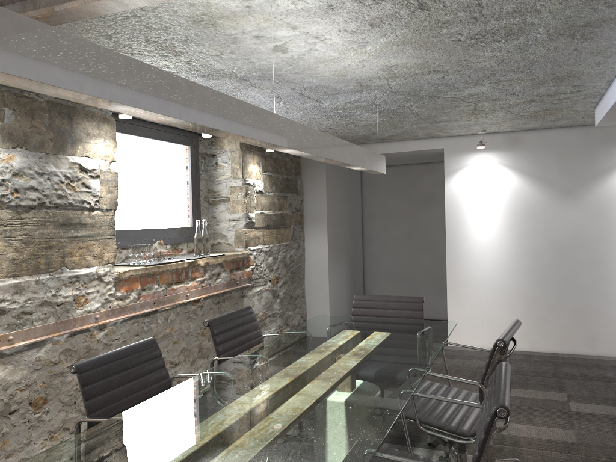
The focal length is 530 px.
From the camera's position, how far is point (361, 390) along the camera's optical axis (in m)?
2.01

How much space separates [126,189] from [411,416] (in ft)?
8.66

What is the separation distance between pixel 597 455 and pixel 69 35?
3.26 meters

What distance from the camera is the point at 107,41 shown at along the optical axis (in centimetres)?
230

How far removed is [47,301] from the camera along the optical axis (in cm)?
281

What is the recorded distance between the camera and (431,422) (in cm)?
236

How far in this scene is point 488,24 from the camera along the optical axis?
2.22 metres

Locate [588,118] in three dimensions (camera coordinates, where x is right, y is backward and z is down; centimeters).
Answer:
(240, -457, -97)

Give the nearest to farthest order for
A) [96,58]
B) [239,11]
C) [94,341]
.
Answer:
[96,58]
[239,11]
[94,341]

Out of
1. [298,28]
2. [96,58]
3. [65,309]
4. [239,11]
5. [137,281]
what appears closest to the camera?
[96,58]

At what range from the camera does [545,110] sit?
165 inches

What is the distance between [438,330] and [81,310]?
2.02 meters

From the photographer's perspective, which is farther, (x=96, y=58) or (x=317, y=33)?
(x=317, y=33)

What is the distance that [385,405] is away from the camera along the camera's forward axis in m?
1.85

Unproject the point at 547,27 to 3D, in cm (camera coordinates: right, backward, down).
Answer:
(103, -229, -87)

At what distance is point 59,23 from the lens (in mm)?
1849

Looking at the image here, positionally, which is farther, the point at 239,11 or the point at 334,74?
the point at 334,74

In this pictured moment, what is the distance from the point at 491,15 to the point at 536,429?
2.52 meters

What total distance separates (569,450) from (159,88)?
300 cm

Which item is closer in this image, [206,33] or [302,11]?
[302,11]

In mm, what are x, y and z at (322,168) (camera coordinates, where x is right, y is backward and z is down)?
(164, -5953, -695)

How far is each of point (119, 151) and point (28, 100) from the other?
3.81 feet

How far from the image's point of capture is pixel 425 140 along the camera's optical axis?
5.51m
